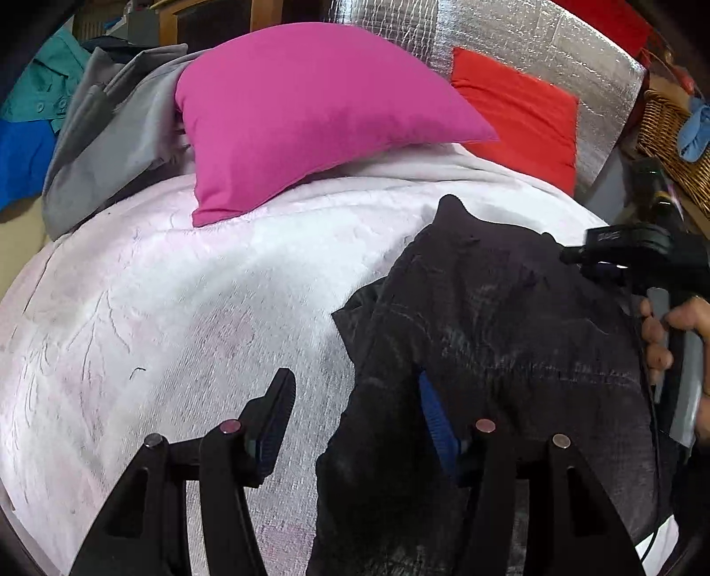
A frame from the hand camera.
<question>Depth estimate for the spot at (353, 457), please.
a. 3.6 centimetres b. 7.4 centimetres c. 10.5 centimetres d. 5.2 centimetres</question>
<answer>c. 10.5 centimetres</answer>
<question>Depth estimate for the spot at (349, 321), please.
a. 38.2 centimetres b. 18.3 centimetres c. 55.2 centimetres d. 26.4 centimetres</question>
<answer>b. 18.3 centimetres</answer>
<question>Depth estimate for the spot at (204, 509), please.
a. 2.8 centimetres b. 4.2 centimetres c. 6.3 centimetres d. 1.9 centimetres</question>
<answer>b. 4.2 centimetres</answer>
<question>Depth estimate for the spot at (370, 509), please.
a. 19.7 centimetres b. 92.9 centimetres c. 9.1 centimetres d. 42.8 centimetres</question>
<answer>c. 9.1 centimetres</answer>
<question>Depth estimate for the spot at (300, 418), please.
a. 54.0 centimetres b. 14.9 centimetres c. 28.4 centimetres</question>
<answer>b. 14.9 centimetres</answer>
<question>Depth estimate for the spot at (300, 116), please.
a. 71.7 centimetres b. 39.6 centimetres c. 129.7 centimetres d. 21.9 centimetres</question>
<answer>d. 21.9 centimetres</answer>
